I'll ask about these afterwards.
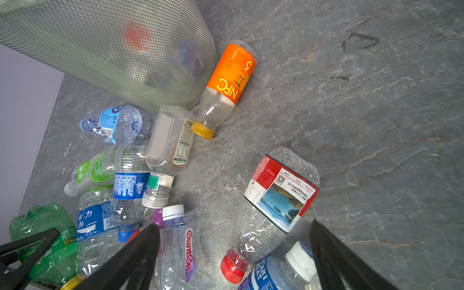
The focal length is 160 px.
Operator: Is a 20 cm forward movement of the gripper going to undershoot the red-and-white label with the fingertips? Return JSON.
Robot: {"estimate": false}
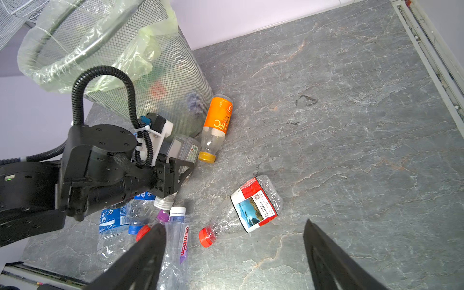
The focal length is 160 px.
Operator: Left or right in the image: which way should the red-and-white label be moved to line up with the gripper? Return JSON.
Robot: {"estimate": "left"}
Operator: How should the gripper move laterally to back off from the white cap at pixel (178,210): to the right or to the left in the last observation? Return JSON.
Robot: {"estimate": "right"}
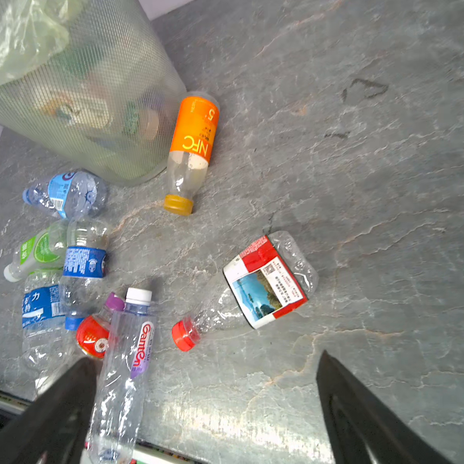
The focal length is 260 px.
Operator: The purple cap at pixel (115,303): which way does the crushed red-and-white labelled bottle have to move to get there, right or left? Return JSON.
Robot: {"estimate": "left"}
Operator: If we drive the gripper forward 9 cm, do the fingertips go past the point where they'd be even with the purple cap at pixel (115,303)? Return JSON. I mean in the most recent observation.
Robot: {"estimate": false}
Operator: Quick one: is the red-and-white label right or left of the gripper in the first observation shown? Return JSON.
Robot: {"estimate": "right"}
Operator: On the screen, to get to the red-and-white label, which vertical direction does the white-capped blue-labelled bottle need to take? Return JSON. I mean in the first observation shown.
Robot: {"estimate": "up"}
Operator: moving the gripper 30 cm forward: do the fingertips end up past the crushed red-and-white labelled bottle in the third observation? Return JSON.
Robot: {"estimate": true}
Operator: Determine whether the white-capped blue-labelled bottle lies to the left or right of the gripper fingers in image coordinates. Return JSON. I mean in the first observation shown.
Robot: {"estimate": "right"}
